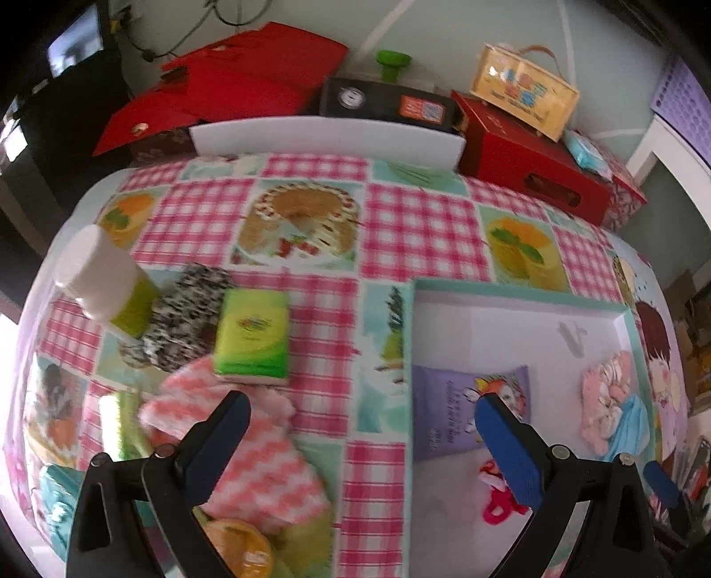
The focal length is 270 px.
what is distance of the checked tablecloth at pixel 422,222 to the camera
259 mm or so.
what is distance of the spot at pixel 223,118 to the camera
291 mm or so.
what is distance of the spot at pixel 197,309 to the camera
171 mm or so.
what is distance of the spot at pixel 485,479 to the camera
150 mm or so.
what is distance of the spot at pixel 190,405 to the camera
127 mm or so.
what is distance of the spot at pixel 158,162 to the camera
419 mm or so.
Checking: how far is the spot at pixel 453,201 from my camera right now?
Close to 277 mm.
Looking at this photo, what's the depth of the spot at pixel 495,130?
328 mm.
